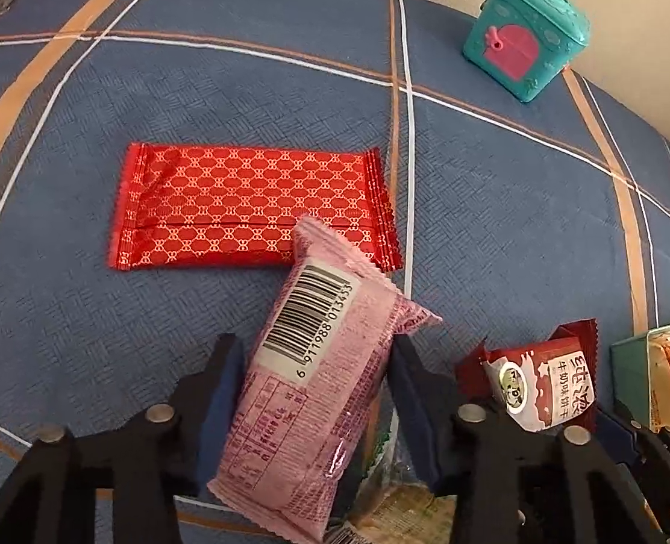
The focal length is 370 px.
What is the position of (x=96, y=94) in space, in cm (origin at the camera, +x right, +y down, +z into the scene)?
(-12.8, -9.4, 15.2)

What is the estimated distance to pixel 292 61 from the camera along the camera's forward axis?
18.9 cm

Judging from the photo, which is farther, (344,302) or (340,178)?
(340,178)

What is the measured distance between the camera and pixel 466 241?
17.6cm

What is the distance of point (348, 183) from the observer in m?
0.159

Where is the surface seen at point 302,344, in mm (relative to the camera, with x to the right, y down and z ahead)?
(-10, 22, 112)

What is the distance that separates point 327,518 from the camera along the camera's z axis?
101mm

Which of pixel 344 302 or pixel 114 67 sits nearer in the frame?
pixel 344 302

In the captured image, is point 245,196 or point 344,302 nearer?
point 344,302

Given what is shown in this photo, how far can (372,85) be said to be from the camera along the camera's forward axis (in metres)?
0.196

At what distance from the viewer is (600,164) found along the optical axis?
9.51 inches

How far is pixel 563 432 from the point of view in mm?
69

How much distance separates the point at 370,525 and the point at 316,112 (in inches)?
7.34

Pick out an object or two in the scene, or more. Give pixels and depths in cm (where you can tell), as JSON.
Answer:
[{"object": "pink packet", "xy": [313, 395], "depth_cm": 10.8}, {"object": "red foil packet", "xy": [246, 209], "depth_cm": 14.5}, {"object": "clear cracker bag", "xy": [391, 540]}]

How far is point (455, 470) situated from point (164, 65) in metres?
0.221

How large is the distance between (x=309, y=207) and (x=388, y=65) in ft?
0.416

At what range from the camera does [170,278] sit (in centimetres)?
13.6

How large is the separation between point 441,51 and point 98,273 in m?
0.266
